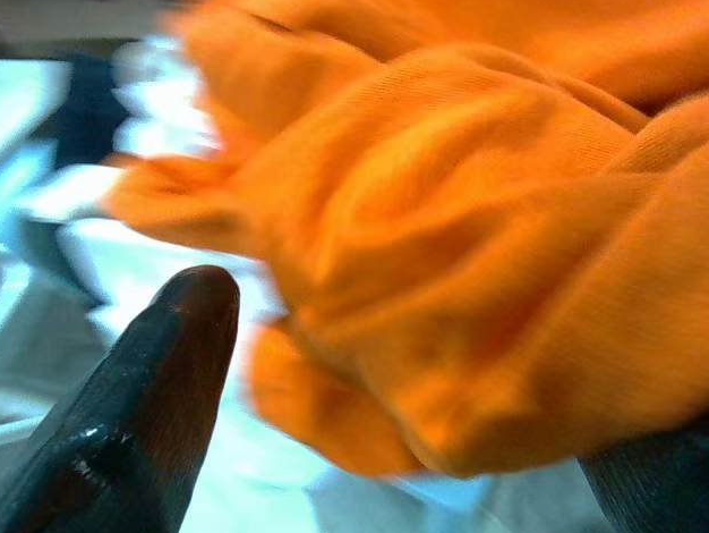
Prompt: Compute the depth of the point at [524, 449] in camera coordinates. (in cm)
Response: 6.7 cm

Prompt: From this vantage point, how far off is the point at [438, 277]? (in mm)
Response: 64 mm

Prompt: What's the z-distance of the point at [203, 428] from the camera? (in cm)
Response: 8.3 cm

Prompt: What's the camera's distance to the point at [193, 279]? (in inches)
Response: 3.3 in

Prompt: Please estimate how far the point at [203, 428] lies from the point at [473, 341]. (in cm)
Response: 5.2 cm

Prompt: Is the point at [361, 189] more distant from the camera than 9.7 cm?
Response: No

